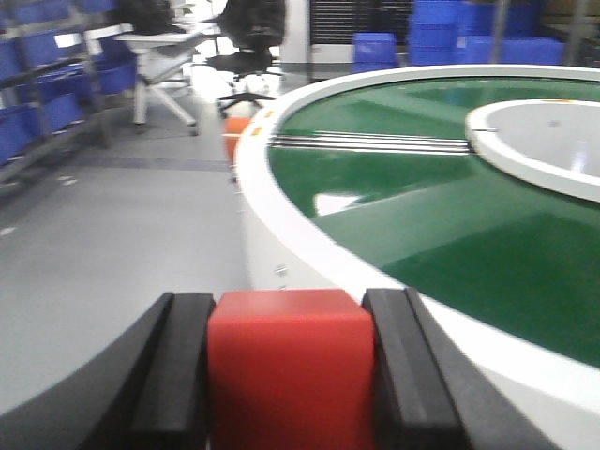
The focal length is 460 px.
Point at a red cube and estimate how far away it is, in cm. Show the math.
Location: (289, 360)
Opposite edges: (208, 369), (373, 369)
Apparent span = 373 − 208 = 165 px
Actual span ≈ 3.4 cm
Depth = focal length × actual span / apparent span = 460 × 3.4 / 165 = 9.5 cm
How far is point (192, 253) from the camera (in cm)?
217.3
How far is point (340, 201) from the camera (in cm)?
86.5
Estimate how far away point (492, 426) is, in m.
0.072
